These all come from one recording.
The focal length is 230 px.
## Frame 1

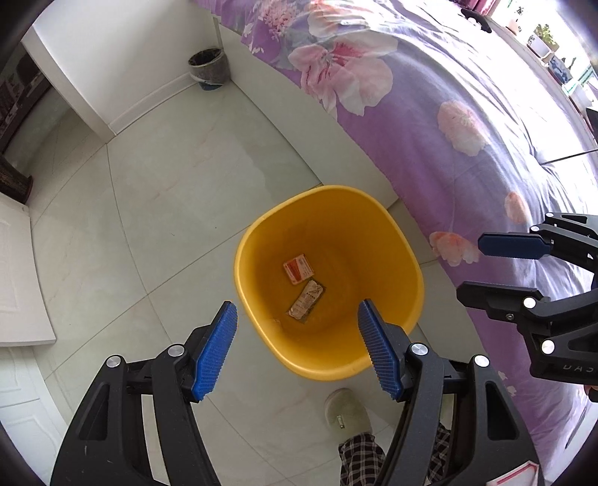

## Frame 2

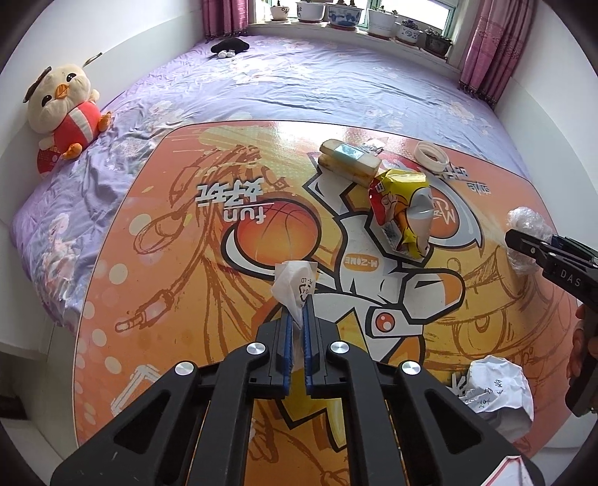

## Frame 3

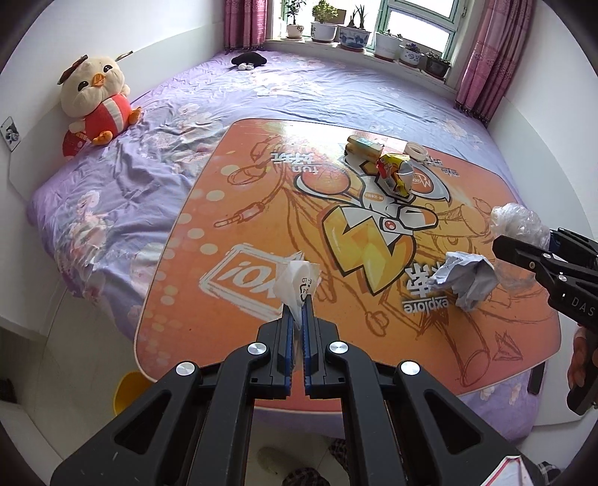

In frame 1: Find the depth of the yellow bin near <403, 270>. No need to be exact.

about 29 centimeters

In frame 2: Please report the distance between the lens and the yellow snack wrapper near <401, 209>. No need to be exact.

about 14 centimeters

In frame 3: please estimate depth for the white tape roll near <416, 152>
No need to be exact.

about 32 centimeters

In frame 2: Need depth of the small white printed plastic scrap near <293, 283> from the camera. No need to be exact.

about 12 centimeters

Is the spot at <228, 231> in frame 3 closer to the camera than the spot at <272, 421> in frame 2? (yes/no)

no

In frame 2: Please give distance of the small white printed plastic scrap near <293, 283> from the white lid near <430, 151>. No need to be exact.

about 21 centimeters

